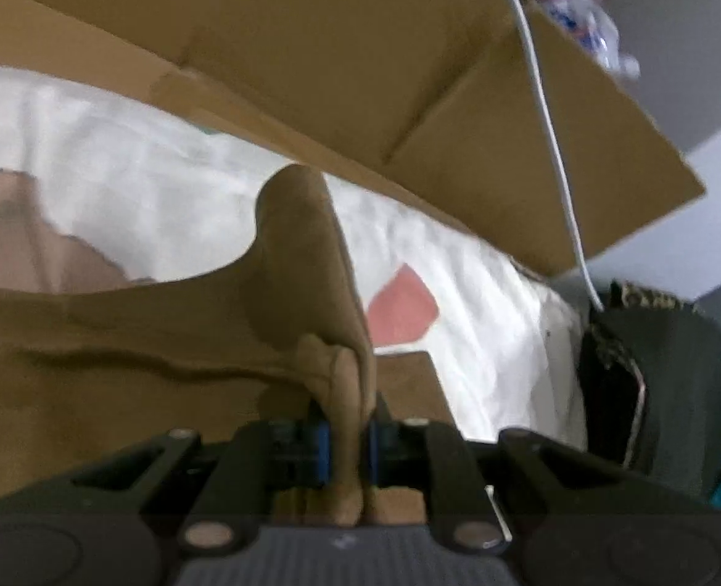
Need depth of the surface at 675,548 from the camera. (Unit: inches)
The depth at the surface at 675,548 is 1.9 inches.
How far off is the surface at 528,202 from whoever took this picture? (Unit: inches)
The camera sees the surface at 528,202 at a depth of 15.1 inches.
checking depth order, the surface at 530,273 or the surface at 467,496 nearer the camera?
Of the surface at 467,496 and the surface at 530,273, the one nearer the lens is the surface at 467,496.
